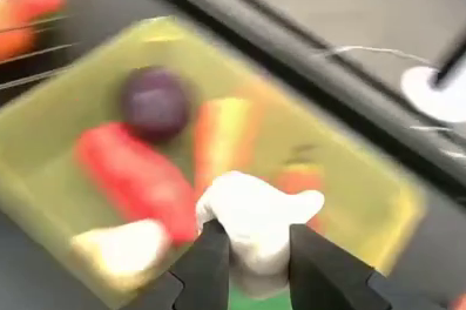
**With x increasing to the right across the image, is the x-coordinate of the red chili located at column 134, row 170 greater than that of the garlic?
Options: yes | no**
no

**Turn this picture upside down. Is the carrot then on the right or left of the red chili located at column 134, row 170?
Options: left | right**
left

**Viewing this photo on a small screen that starts at the top and scrolls down, which of the carrot or the garlic comes into view first?
Options: the garlic | the carrot**
the carrot

**Could the gripper sweep through the whole left half of the photo and hit the purple beet?
Options: no | yes**
yes

**A shout from the camera bounces off each object. Which of the purple beet or the garlic sends its echo back slower?
Options: the garlic | the purple beet**
the purple beet

**In Hebrew reading order, which of the purple beet or the garlic would be read first?
Options: the purple beet | the garlic**
the garlic

